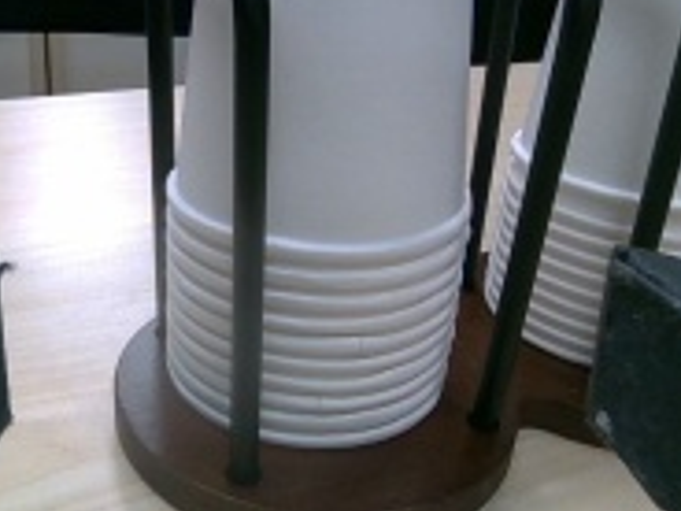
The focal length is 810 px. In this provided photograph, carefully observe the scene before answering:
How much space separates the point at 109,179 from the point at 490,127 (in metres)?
0.20

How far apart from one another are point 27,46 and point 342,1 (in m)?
1.47

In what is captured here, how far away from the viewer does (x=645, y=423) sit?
0.302 ft

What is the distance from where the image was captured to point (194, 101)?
6.96 inches

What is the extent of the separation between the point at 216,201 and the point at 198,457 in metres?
0.06

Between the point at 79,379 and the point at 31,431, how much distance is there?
27 mm

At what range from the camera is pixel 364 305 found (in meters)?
0.18

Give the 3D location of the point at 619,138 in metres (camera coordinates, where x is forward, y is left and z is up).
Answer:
(0.220, -0.071, 0.030)

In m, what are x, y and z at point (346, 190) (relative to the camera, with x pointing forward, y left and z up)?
(0.171, -0.001, 0.014)

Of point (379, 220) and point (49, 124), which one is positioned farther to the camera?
point (49, 124)

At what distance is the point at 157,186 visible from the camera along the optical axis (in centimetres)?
21.1

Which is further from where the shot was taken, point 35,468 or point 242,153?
point 35,468

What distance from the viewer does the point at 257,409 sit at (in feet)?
0.58

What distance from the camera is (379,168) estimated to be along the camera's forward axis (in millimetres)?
171

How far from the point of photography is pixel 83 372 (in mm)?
232

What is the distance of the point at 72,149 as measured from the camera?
0.41m

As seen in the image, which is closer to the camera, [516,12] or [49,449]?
[49,449]

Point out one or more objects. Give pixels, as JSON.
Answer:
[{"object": "wire hoops", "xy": [249, 172]}]
